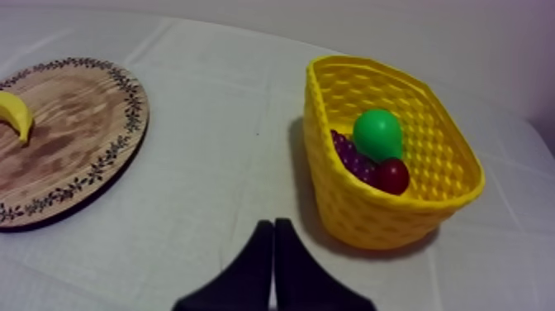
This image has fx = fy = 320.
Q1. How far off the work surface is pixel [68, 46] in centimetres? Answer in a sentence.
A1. Measured up from the work surface, pixel [68, 46] is at 0.0 cm.

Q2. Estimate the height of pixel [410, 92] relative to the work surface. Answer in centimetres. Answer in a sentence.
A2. Measured up from the work surface, pixel [410, 92] is at 8.2 cm.

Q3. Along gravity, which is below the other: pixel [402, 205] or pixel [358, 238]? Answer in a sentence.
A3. The one that's lower is pixel [358, 238].

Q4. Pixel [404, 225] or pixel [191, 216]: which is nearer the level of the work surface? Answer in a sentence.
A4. The one that's lower is pixel [191, 216].

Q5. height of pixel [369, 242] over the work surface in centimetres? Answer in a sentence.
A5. Measured up from the work surface, pixel [369, 242] is at 2.6 cm.

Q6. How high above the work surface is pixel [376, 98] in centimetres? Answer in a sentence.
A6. Measured up from the work surface, pixel [376, 98] is at 5.3 cm.

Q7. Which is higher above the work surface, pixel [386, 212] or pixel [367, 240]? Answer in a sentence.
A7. The one that's higher is pixel [386, 212].

